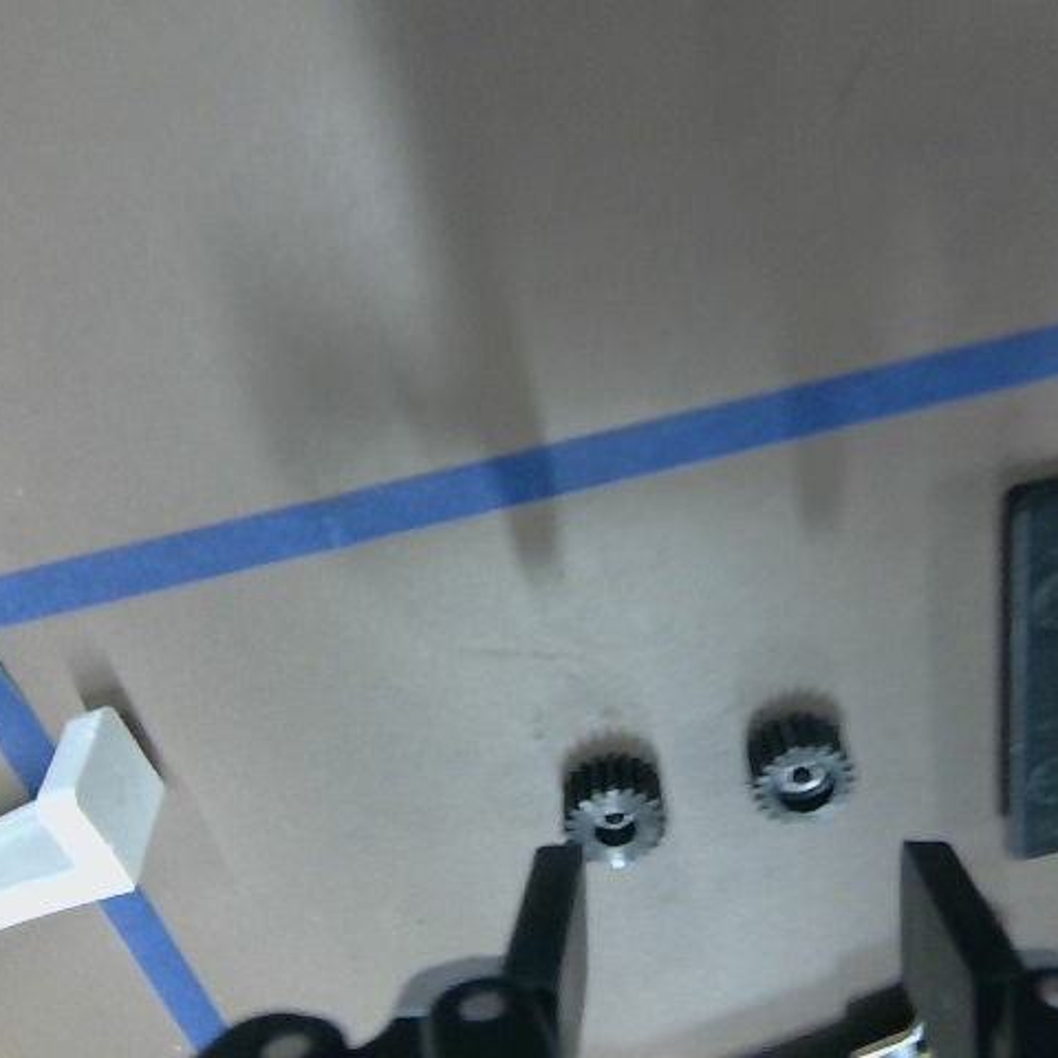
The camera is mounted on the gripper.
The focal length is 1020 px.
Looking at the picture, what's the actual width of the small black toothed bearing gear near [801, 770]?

Somewhere near 0.020 m.

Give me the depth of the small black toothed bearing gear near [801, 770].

Its depth is about 0.216 m.

